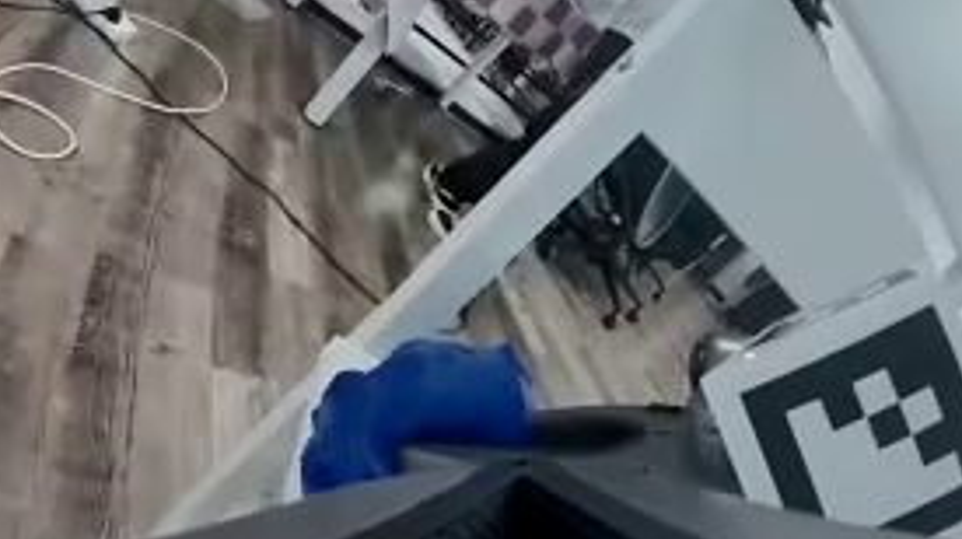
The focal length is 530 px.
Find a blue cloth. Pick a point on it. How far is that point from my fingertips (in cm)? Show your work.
Where the fingertips would meet: at (554, 444), depth ≈ 11.0 cm
Blue cloth: at (435, 390), depth ≈ 19.8 cm
Forward = object depth - fingertip depth = 19.8 - 11.0 = 8.8 cm
Right of the fingertips ≈ -4.0 cm
Down from the fingertips ≈ 2.0 cm
Distance = √(forward² + right² + down²) = √(8.8² + (-4.0)² + 2.0²) = 9.9 cm
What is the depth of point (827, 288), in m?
0.322
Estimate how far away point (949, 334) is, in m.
0.105
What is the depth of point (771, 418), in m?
0.113
